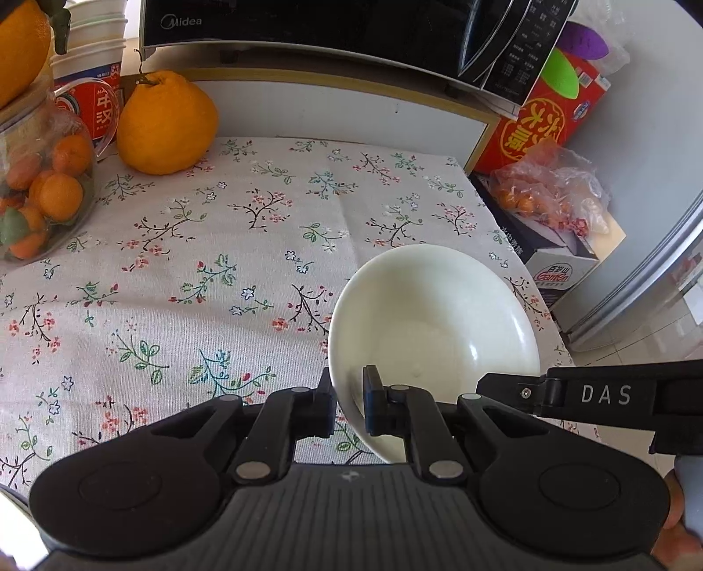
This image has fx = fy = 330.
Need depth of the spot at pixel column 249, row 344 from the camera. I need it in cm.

18.4 centimeters.

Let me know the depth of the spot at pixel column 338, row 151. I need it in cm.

34.1 centimeters.

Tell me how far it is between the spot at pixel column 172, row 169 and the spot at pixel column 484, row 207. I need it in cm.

32.8 centimeters.

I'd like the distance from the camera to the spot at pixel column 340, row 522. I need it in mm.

46 millimeters.

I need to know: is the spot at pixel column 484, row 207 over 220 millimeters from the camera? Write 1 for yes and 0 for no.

1

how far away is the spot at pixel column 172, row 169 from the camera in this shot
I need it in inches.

9.7 inches.

